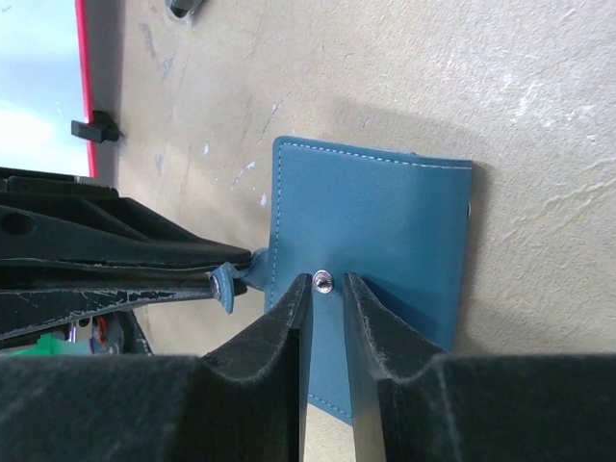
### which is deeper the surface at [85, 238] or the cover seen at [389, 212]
the surface at [85, 238]

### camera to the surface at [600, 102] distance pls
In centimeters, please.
roughly 10.0 centimeters

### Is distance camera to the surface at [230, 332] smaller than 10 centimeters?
no

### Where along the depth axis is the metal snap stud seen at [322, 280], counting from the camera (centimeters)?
roughly 15.3 centimeters

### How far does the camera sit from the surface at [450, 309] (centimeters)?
roughly 13.2 centimeters

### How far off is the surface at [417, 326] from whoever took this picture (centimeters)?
roughly 13.6 centimeters

